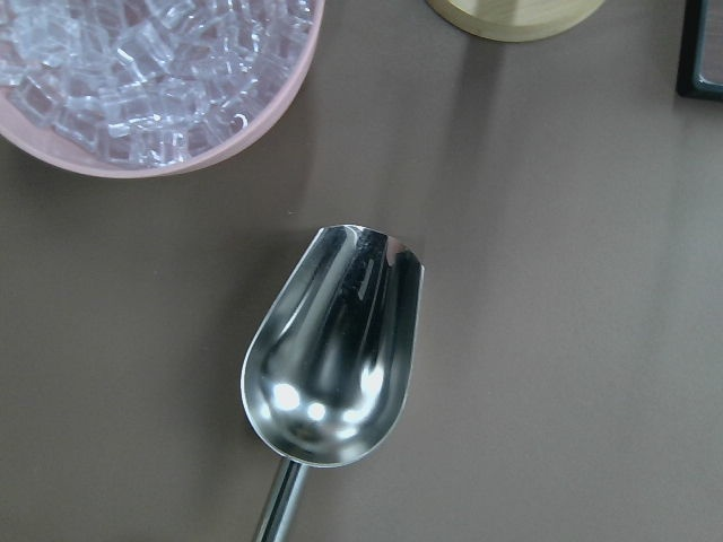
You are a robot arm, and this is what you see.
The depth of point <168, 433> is 14 in.
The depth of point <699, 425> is 13 in.
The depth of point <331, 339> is 13 in.
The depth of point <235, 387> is 14 in.
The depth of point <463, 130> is 14 in.
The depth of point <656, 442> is 13 in.
